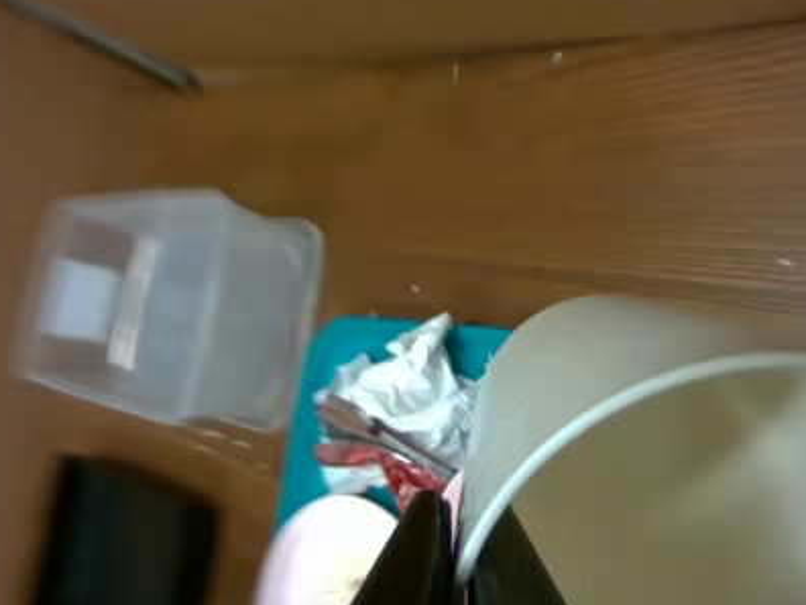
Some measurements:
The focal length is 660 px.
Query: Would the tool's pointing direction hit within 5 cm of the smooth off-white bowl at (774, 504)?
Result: Nope.
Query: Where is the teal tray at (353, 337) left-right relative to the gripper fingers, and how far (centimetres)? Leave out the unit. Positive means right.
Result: -8.6
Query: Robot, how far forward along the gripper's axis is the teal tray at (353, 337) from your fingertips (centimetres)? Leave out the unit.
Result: 38.9
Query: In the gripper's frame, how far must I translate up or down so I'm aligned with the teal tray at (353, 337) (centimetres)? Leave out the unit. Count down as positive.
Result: 18.4
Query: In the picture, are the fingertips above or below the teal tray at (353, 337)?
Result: Below.
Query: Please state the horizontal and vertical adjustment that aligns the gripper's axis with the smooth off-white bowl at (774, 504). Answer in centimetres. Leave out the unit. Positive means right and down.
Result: 6.3, 2.3
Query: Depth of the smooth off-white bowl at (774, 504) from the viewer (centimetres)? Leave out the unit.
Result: 13.2
